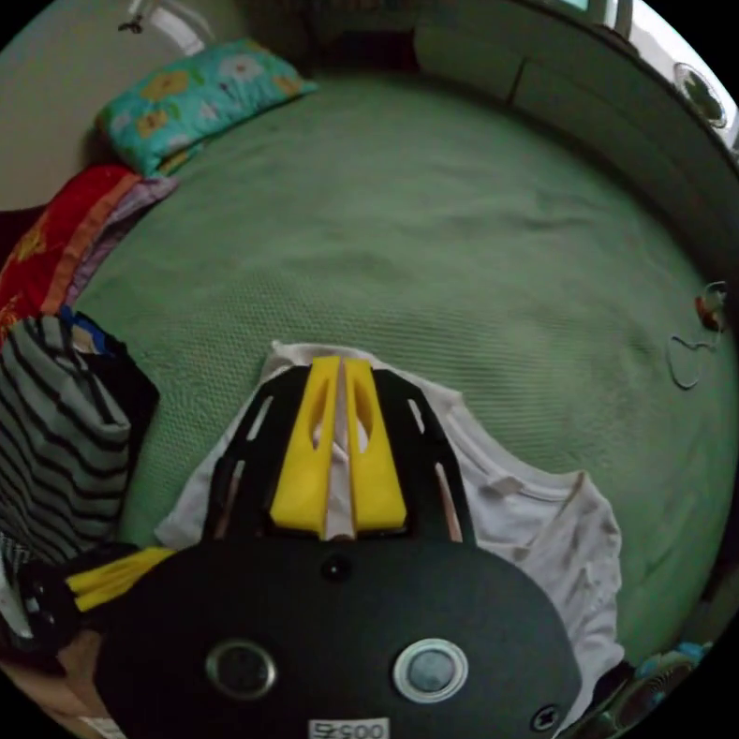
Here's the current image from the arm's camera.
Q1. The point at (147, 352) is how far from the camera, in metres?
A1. It's 0.319 metres away.

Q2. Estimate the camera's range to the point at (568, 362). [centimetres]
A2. I'd say 33.5 centimetres.

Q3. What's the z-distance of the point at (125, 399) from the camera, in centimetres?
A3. The point at (125, 399) sits about 23.7 centimetres away.

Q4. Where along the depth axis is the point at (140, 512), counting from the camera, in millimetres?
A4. The depth is 245 millimetres.

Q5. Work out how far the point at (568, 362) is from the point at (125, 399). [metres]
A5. About 0.613 metres, straight-line.

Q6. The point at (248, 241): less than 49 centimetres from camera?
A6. Yes.

